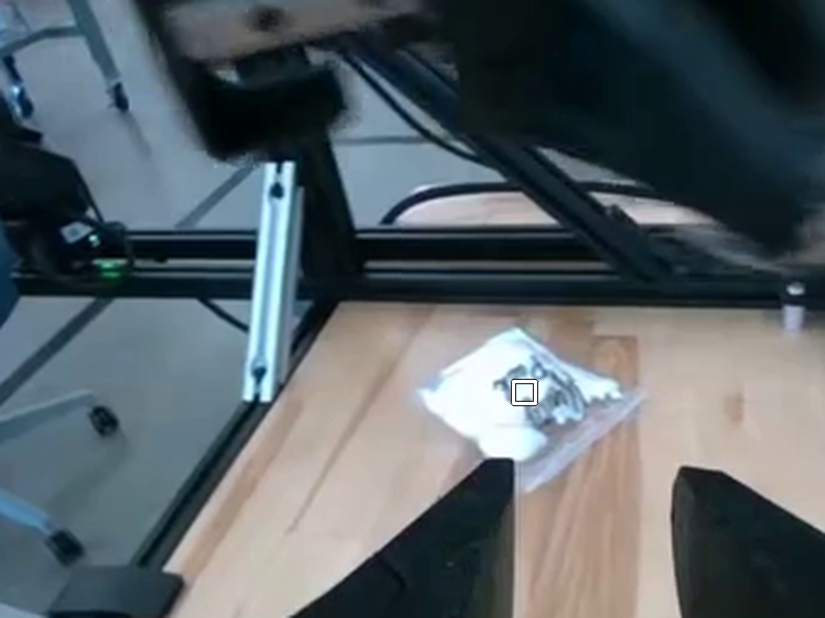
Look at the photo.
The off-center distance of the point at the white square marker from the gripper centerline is 0.4 inches left.
